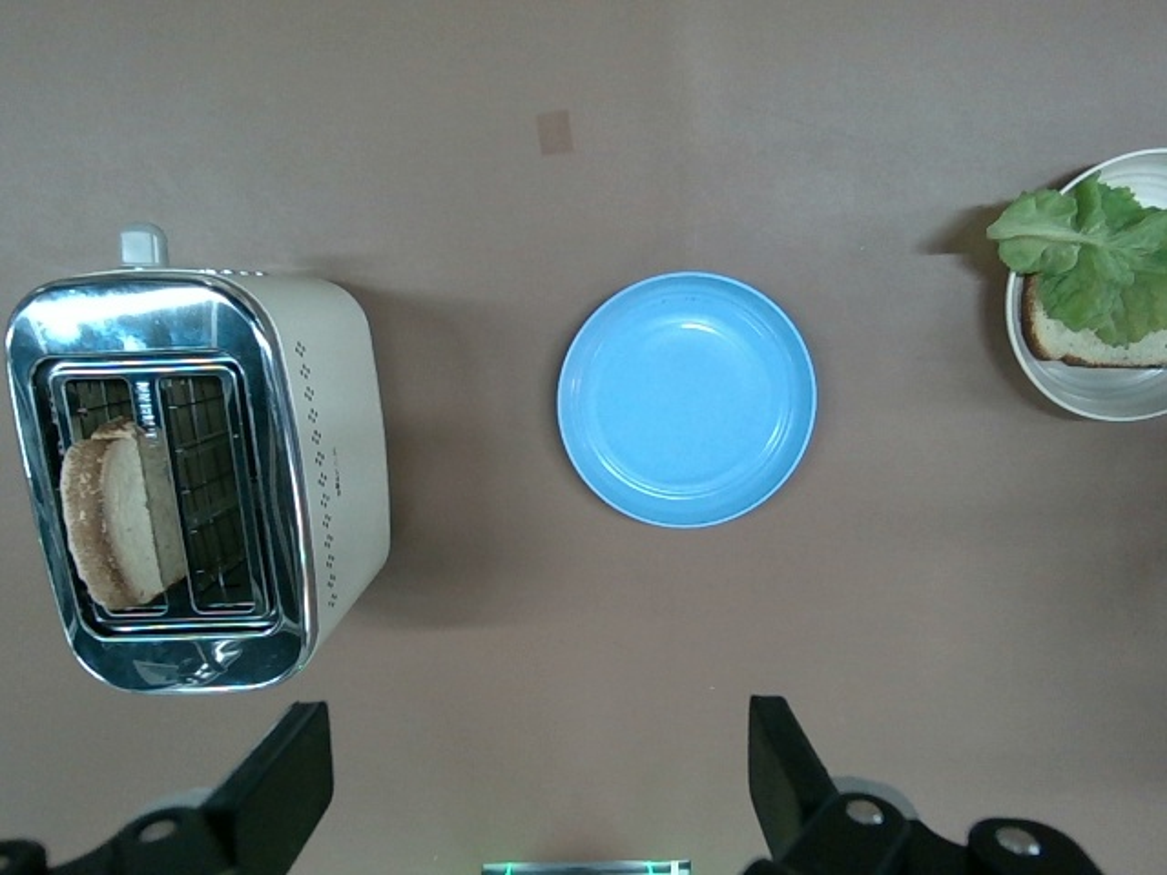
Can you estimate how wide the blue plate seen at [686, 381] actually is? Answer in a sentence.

The breadth of the blue plate seen at [686, 381] is about 200 millimeters.

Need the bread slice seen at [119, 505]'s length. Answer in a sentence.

The length of the bread slice seen at [119, 505] is about 101 millimeters.

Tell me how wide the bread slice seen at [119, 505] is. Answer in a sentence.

Side to side, the width of the bread slice seen at [119, 505] is about 57 millimeters.

